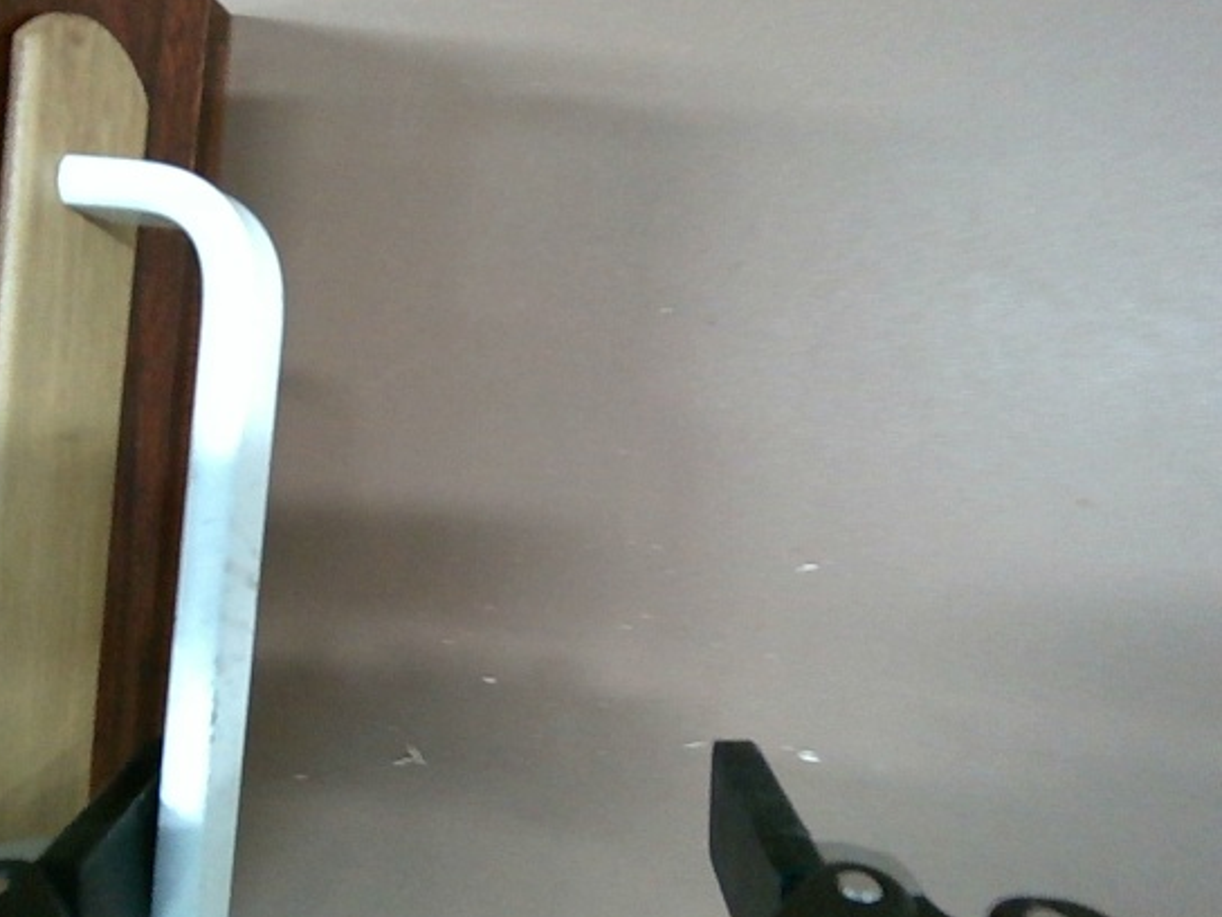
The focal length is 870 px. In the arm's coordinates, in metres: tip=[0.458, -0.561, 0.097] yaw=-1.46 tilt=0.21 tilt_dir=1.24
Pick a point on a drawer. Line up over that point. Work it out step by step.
Drawer: at (43, 425)
Where the gripper would land: (542, 658)
Offset right in the image ≈ -0.055 m
Offset up in the image ≈ 0.068 m
Image right, in the arm's axes = (cos(yaw), sin(yaw)) = (cos(-1.46), sin(-1.46)) = (0.111, -0.994)
Image up, in the arm's axes = (-sin(yaw), cos(yaw)) = (0.994, 0.111)
Move = offset right * image right + offset up * image up = -0.055 * (0.111, -0.994) + 0.068 * (0.994, 0.111) = (0.061, 0.062) m
New position = tip + move = (0.458, -0.561) + (0.061, 0.062) = (0.519, -0.499) m
Distance to move = sqrt(0.061^2 + 0.062^2) = 0.087 m
Lined up to begin with (within 0.02 m)? 0.087 >= 0.02, so no
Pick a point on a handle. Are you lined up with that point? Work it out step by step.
Handle: at (223, 560)
Where the gripper would land: (542, 658)
Offset right in the image ≈ -0.020 m
Offset up in the image ≈ 0.048 m
Image right, in the arm's axes = (cos(yaw), sin(yaw)) = (cos(-1.46), sin(-1.46)) = (0.111, -0.994)
Image up, in the arm's axes = (-sin(yaw), cos(yaw)) = (0.994, 0.111)
Move = offset right * image right + offset up * image up = -0.020 * (0.111, -0.994) + 0.048 * (0.994, 0.111) = (0.045, 0.025) m
New position = tip + move = (0.458, -0.561) + (0.045, 0.025) = (0.503, -0.536) m
Distance to move = sqrt(0.045^2 + 0.025^2) = 0.051 m
Lined up (within 0.02 m)? 0.051 >= 0.02, so no
